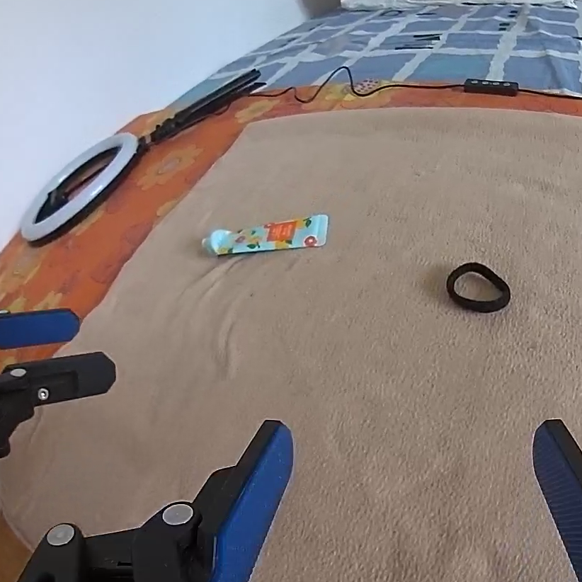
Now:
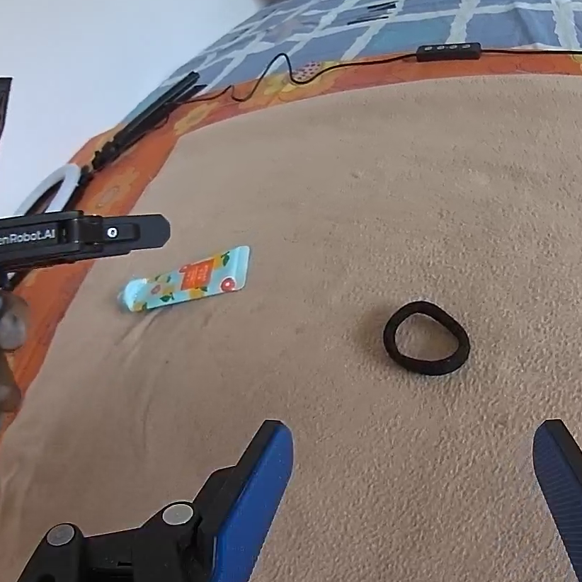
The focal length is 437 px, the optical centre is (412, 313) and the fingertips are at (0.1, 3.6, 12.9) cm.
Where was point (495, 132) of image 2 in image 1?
[529, 154]
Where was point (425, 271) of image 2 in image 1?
[475, 245]
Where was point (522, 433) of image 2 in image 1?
[546, 355]
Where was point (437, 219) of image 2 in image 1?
[484, 211]
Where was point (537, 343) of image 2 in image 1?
[557, 299]
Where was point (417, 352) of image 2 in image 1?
[473, 295]
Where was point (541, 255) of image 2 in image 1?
[562, 243]
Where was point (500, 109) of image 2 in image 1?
[534, 137]
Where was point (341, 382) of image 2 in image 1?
[409, 315]
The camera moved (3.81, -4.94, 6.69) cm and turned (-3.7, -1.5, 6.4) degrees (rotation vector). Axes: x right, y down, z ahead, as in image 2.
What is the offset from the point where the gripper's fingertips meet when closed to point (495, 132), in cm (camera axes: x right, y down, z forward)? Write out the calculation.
In image 1: (529, 154)
Lens distortion: too large to triangulate
Estimated depth ~ 28.2 cm
Right of the camera ~ 5.7 cm
Down from the camera ~ -12.6 cm
Offset = (right, down, depth) - fingertips = (5.7, -12.6, 28.2) - (0.1, 3.6, 12.9) = (5.6, -16.2, 15.3) cm
Between the fingers? no
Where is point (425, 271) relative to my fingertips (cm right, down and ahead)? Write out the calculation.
In image 1: (475, 245)
Lens distortion: small
With the camera's turn undone = (475, 245) rotated by (3.7, 1.5, -6.4) degrees = (478, 208)
Shift in y = 208 - 271 = -63 px
Pixels from centre = 208 - 313 = -105 px
Depth = (focal length * move down - pixels from centre * move ahead) / shift = (437 * (-4.94) - (-105) * 6.69) / (-63) = (-2158.78 - (-702.45)) / (-63) = -1456.33 / (-63) = 23.1 cm
Right of the camera = (x - centre x) * depth / focal length = (425 - 412) * 23.1 / 437 = 0.7 cm
Down from the camera = (y - centre y) * depth / focal length = (271 - 313) * 23.1 / 437 = -2.2 cm
Offset = (right, down, depth) - fingertips = (0.7, -2.2, 23.1) - (0.1, 3.6, 12.9) = (0.6, -5.8, 10.2) cm
Between the fingers? no
